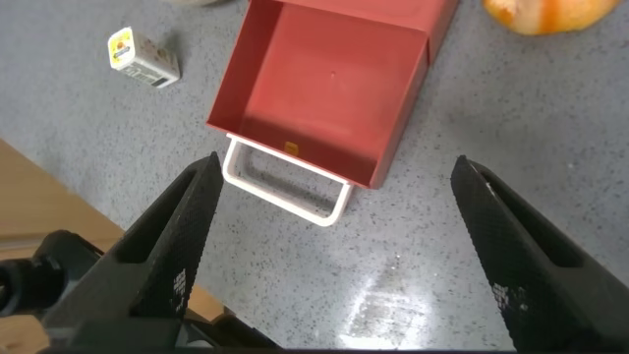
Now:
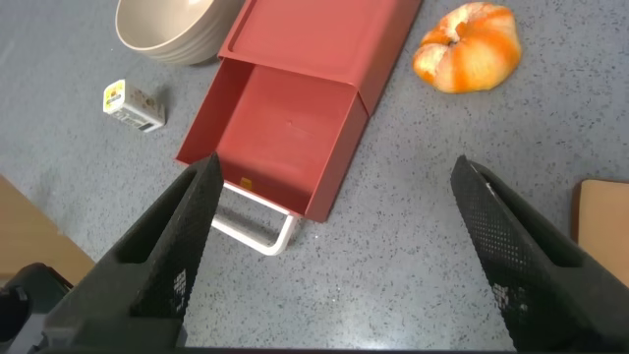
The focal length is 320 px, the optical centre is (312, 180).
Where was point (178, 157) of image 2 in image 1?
[208, 121]
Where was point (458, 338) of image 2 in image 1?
hidden
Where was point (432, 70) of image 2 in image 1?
[513, 7]
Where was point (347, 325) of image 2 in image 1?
[408, 293]
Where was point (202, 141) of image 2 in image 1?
[233, 99]
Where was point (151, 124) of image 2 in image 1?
[166, 79]
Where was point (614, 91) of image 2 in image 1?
out of view
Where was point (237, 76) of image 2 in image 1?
[265, 19]
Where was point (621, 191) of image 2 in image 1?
out of view
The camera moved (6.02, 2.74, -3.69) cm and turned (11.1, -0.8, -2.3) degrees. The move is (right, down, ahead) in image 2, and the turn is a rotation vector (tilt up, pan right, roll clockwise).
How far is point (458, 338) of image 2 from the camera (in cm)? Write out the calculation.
In image 1: hidden, so can't triangulate
Depth by eye ≈ 29.3 cm
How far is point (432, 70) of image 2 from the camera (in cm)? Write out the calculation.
In image 1: (513, 7)
Lens distortion: small
Without the rotation = (513, 7) rotated by (-11.1, 0.8, 2.3) degrees = (509, 87)
Parallax in x = 509 − 432 = 77 px
Pixels from centre = 509 − 312 = 197 px
Depth = (focal length × move right − pixels from centre × move ahead) ÷ parallax = (320 × 6.02 − 197 × (-3.69)) ÷ 77 = (1926.4 − (-726.93)) ÷ 77 = 2653.33 ÷ 77 = 34.5 cm
